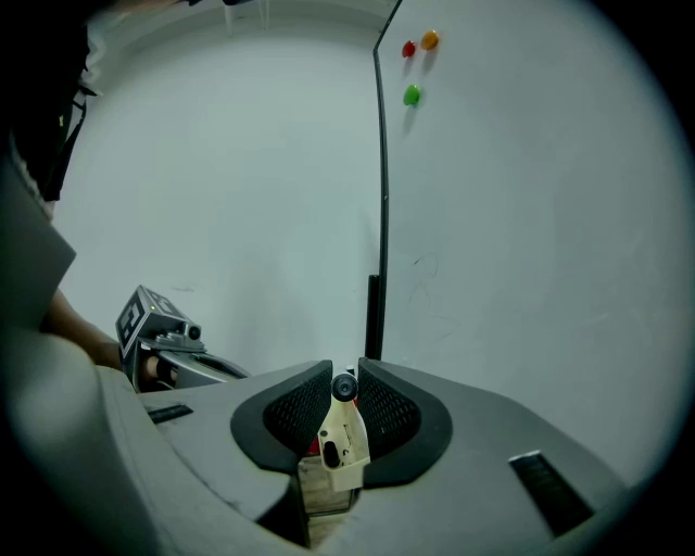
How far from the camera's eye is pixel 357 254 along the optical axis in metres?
0.63

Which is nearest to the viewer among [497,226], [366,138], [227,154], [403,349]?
[497,226]

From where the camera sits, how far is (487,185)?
0.248ft

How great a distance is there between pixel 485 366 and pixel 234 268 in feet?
2.22

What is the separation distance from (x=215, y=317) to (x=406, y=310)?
672 millimetres

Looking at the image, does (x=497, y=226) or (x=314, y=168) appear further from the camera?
(x=314, y=168)

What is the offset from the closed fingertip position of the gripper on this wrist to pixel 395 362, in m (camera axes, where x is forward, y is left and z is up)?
(0.076, -0.065, -0.051)

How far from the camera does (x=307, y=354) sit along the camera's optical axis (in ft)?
1.98

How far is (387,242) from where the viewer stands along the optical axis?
210 millimetres

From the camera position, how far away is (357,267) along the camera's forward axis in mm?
633

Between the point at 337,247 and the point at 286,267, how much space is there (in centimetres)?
20.3

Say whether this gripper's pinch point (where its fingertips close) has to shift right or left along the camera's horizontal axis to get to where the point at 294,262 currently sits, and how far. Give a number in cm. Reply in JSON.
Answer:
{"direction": "left", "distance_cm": 18.7}

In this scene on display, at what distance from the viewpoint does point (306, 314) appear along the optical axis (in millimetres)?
596

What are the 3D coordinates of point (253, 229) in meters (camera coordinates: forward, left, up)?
(0.536, 0.344, 0.170)

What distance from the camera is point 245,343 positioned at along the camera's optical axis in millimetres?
543

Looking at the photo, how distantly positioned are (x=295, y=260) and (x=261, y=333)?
1.014 feet

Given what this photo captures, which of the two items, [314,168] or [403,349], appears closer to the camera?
[403,349]

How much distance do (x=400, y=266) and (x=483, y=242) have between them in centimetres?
10.2

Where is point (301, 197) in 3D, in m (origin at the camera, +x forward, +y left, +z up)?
(0.569, 0.177, 0.299)

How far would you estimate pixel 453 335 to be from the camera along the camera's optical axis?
10.6 centimetres

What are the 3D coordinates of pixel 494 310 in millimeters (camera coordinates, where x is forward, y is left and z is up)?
(76, -85, -19)

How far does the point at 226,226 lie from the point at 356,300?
57.2 centimetres

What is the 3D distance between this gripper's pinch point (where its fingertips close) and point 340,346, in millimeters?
576

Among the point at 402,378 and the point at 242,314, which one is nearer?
the point at 402,378

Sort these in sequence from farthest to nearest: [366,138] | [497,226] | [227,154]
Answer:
[366,138] > [227,154] > [497,226]

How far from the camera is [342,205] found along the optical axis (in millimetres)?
607

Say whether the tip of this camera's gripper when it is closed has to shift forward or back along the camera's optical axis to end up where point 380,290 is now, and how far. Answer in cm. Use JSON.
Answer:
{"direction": "forward", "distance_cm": 11.6}
